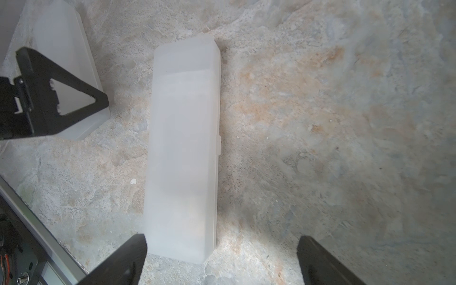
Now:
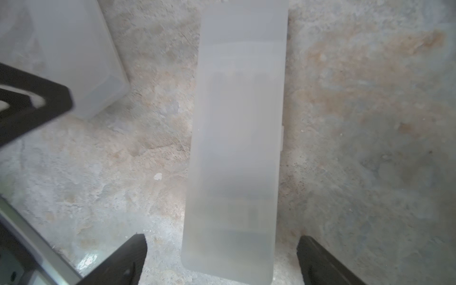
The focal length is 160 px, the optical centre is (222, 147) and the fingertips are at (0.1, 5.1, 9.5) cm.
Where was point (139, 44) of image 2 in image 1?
[119, 77]
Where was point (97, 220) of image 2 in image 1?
[90, 219]
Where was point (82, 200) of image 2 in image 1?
[80, 204]
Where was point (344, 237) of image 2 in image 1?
[272, 224]
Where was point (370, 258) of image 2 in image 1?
[293, 242]
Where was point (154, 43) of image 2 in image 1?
[129, 75]
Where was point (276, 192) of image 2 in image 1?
[213, 190]
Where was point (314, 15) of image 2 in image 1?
[244, 42]
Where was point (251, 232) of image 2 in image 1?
[192, 222]
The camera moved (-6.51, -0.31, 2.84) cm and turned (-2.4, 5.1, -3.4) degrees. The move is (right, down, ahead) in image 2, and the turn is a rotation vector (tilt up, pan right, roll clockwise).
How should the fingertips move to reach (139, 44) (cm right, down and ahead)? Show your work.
In image 1: (119, 77)
Lens distortion: small
With the camera's turn undone = (119, 77) rotated by (2.4, -5.1, 3.4) degrees = (100, 57)
Disparity in x = 100 - 139 = -39 px
Pixels from centre = 100 - 222 = -122 px
Depth = (focal length * move right - pixels from centre * move ahead) / disparity = (160 * (-6.51) - (-122) * 2.84) / (-39) = (-1041.6 - (-346.48)) / (-39) = -695.12 / (-39) = 17.8 cm
Right of the camera ~ -9.3 cm
Down from the camera ~ -10.8 cm
From the fingertips = (right, down, depth) - fingertips = (-9.3, -10.8, 17.8) - (0.1, 5.1, 9.5) = (-9.4, -15.9, 8.3) cm
Between the fingers? no
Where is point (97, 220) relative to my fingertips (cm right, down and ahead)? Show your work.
In image 1: (90, 219)
Lens distortion: small
With the camera's turn undone = (90, 219) rotated by (2.4, -5.1, 3.4) degrees = (63, 208)
Disparity in x = 63 - 97 = -34 px
Pixels from centre = 63 - 222 = -159 px
Depth = (focal length * move right - pixels from centre * move ahead) / disparity = (160 * (-6.51) - (-159) * 2.84) / (-34) = (-1041.6 - (-451.56)) / (-34) = -590.04 / (-34) = 17.4 cm
Right of the camera ~ -13.6 cm
Down from the camera ~ 7.4 cm
From the fingertips = (right, down, depth) - fingertips = (-13.6, 7.4, 17.4) - (0.1, 5.1, 9.5) = (-13.7, 2.3, 7.9) cm
Between the fingers? no
